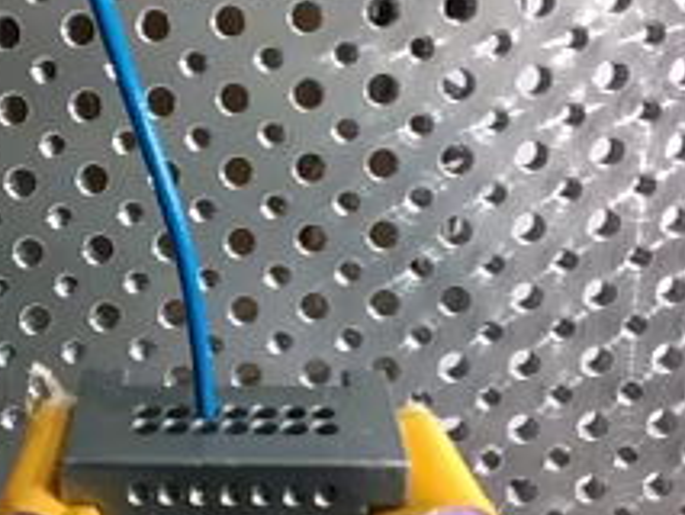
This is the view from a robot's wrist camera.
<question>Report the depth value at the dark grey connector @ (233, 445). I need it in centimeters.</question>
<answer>12.4 centimeters.</answer>
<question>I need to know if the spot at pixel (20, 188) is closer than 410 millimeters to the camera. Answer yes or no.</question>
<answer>Yes.</answer>
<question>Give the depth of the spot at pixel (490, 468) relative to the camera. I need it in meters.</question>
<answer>0.296 meters.</answer>
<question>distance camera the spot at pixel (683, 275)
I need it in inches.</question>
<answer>11.3 inches.</answer>
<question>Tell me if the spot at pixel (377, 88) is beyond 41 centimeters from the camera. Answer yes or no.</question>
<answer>No.</answer>
